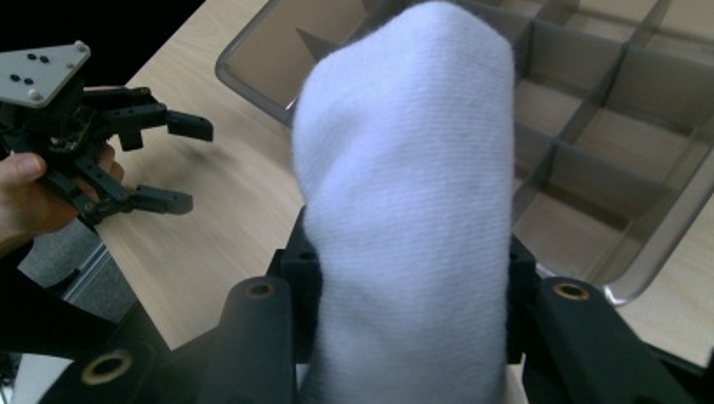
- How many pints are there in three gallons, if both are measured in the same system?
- There are 24 pints in three gallons.
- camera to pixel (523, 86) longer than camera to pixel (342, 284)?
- Yes
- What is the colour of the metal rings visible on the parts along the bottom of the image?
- The metal rings are a brassy gold colour.
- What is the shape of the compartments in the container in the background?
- The compartments appear to be rectangular.
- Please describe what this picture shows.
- A pale, folded piece of fabric resembling a sock is held up close to the camera by a dark gripper, with a translucent compartmented container on a light wooden table behind it and a hand holding another dark gripper at the left.
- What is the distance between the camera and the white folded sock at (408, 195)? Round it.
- Approx. 7 cm
